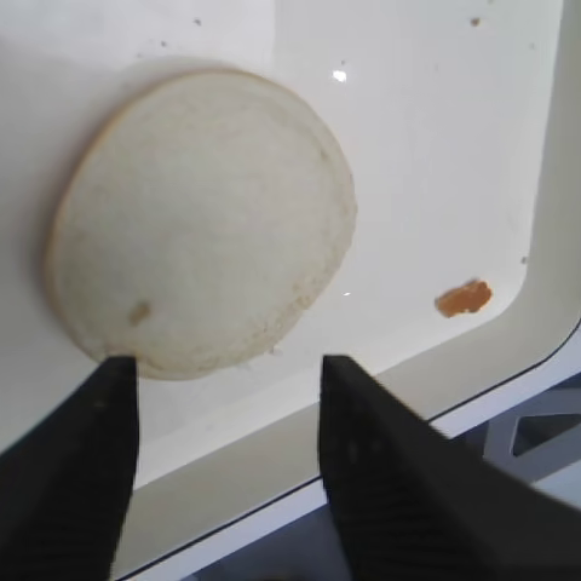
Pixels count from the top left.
the small orange crumb at (x=464, y=299) from gripper fingertips: 15.7cm
